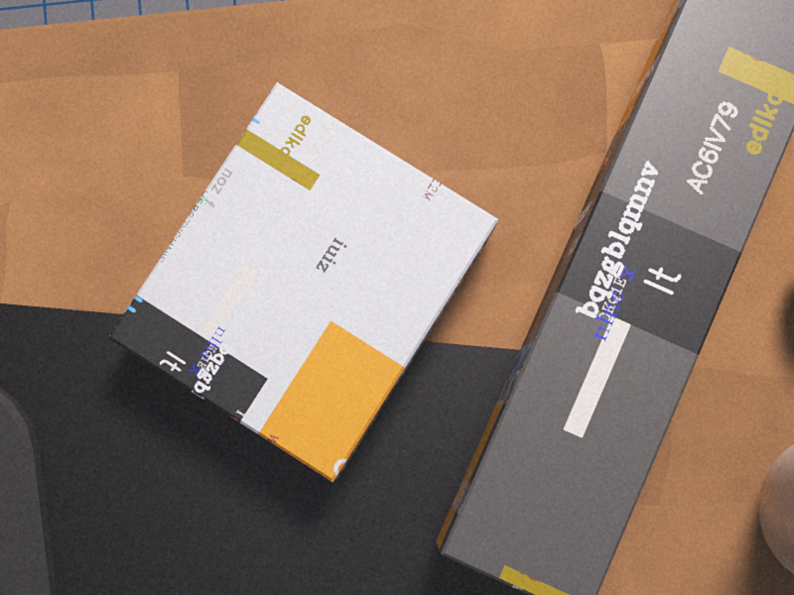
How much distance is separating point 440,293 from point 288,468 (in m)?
0.073

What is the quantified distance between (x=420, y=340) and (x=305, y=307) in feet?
0.110

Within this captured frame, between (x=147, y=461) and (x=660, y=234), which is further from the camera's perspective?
(x=147, y=461)

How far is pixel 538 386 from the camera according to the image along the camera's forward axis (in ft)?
1.022

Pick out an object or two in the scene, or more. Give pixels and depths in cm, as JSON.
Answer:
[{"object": "box", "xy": [305, 282], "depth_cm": 32.6}]

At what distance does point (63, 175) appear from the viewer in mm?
360

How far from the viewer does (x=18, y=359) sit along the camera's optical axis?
0.351 meters

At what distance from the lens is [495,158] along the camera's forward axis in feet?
1.181

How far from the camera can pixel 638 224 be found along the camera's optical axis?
31.6cm

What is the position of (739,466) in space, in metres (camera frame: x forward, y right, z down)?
(0.349, 0.103, 0.051)

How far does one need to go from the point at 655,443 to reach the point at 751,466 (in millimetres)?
56

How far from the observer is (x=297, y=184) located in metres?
0.329

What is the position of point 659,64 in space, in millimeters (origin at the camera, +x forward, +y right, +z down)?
(321, 73, -65)

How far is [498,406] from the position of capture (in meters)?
0.336

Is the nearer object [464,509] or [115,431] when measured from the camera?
[464,509]

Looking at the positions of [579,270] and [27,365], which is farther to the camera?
[27,365]

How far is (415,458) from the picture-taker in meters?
0.348

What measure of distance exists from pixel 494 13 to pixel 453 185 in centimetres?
5.7
